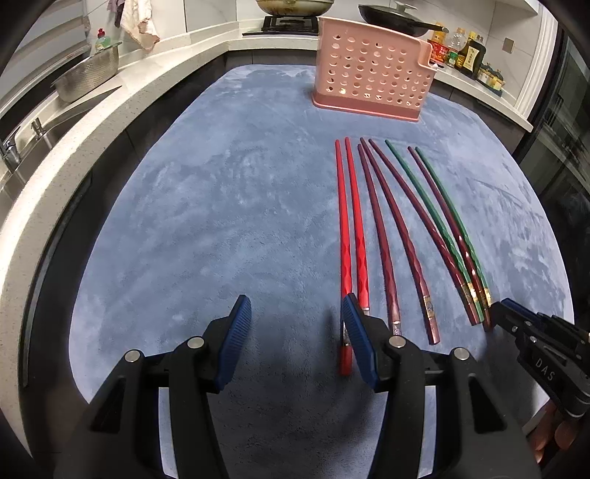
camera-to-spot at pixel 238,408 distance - 4.5 inches.
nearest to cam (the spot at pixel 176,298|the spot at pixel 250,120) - The spot at pixel 176,298.
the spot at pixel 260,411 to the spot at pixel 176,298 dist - 4.0 inches.
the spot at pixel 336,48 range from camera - 8.5 inches.
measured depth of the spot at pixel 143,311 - 5.6 inches.
